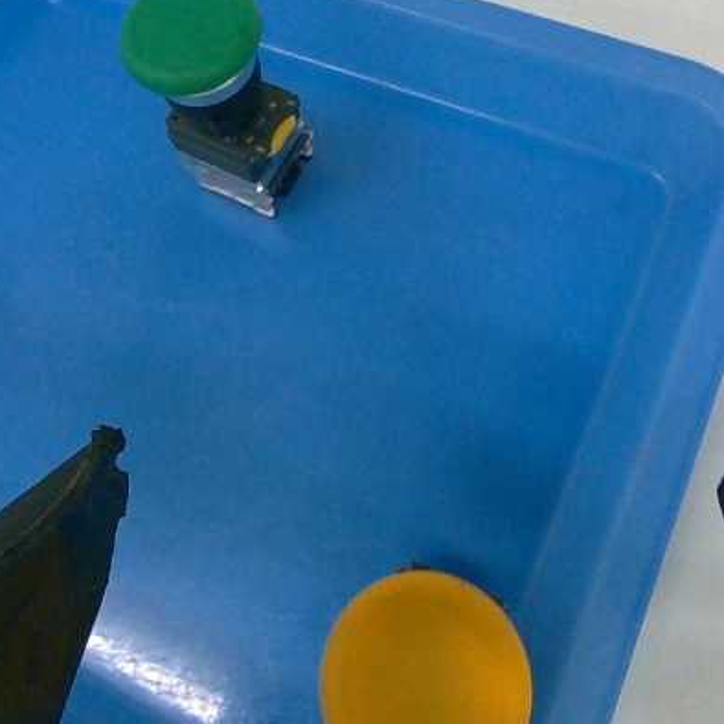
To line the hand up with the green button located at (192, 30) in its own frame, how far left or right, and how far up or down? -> Left 55mm, up 35mm.
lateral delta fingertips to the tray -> Right 18mm.
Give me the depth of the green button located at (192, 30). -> Roughly 195mm.
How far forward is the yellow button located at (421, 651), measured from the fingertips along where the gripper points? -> Roughly 11mm.
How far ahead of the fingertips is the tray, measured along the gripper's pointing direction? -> Roughly 116mm.
